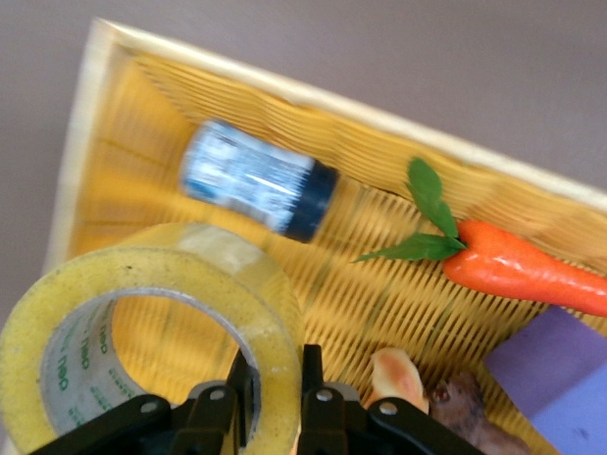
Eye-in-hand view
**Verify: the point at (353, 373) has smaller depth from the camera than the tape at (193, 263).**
No.

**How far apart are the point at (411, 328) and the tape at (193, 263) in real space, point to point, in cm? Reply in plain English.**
A straight line from the point at (411, 328) to the tape at (193, 263) would be 19 centimetres long.

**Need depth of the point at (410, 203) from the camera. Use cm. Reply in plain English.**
Looking through the camera, the point at (410, 203) is about 25 centimetres away.

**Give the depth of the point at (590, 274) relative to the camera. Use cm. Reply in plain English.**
The depth of the point at (590, 274) is 23 centimetres.

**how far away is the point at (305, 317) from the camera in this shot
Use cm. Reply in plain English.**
The distance from the camera to the point at (305, 317) is 27 centimetres.

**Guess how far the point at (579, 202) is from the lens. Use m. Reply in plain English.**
Measured from the camera, the point at (579, 202) is 0.18 metres away.

